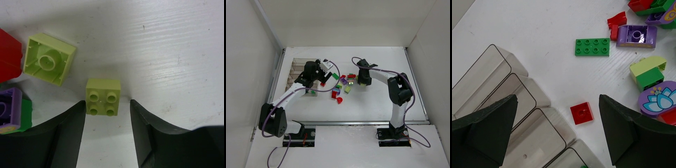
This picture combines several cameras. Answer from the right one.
Is the gripper lined up with the small red square brick at <581, 113> to within 5 centimeters? Write 1 for yes and 0 for no.
0

Is the gripper lined up with the flat green plate at <592, 47> to within 5.1 centimeters? Write 1 for yes and 0 for no.
0

How far apart are the jaw tips and the purple arch brick at <636, 36>? In centimetres, please. Round it.
19 centimeters from the fingertips.

How far ahead of the fingertips, in the direction they point, is the small red square brick at <581, 113>? In centimetres, please. Round it.
About 5 centimeters, forward only.

Going 25 centimeters along the direction the fingers point: short of the flat green plate at <592, 47> still? Write 1 for yes and 0 for no.
0

